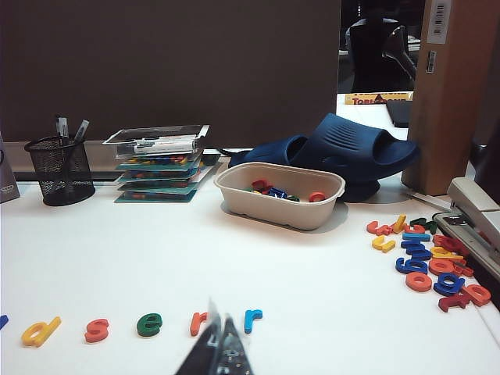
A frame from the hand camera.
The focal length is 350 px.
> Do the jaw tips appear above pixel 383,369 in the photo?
Yes
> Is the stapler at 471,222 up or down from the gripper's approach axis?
Down
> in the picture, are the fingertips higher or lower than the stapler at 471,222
Lower
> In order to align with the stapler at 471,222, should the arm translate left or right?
Right
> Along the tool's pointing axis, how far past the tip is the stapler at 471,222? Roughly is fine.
29 centimetres
